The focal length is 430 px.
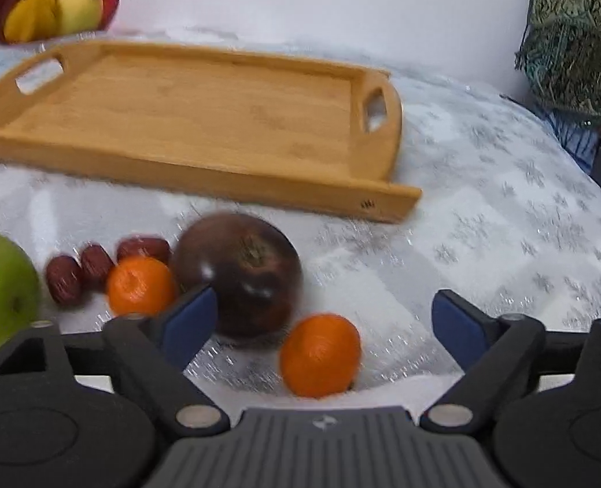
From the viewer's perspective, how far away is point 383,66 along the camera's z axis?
1.863ft

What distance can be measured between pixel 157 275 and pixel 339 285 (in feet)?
0.321

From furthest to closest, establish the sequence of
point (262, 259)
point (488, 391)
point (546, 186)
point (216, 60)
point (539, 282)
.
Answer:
point (216, 60) > point (546, 186) > point (539, 282) > point (262, 259) > point (488, 391)

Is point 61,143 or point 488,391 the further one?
point 61,143

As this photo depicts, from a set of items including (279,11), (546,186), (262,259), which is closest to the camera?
(262,259)

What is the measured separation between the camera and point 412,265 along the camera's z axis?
0.255 metres

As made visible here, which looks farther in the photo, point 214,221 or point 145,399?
point 214,221

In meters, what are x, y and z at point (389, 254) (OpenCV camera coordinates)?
(0.053, 0.007, 0.258)

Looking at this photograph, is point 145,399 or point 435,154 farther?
point 435,154

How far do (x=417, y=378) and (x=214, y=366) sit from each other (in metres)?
0.095

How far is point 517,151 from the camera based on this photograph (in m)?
0.411

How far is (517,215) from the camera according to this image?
306 mm

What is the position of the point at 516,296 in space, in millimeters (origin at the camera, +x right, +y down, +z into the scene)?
(132, 36, 242)

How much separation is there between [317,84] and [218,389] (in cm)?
34.8

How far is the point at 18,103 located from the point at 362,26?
1.935 ft

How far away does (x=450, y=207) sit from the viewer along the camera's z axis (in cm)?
30.1

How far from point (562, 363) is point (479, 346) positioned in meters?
0.026

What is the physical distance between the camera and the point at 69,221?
25.0 centimetres

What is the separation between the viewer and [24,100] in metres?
0.333

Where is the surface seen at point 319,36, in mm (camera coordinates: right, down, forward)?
(30, -373, 714)

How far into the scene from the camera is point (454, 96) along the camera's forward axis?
51.8 centimetres

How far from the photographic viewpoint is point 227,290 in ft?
0.596

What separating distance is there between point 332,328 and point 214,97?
28.6cm
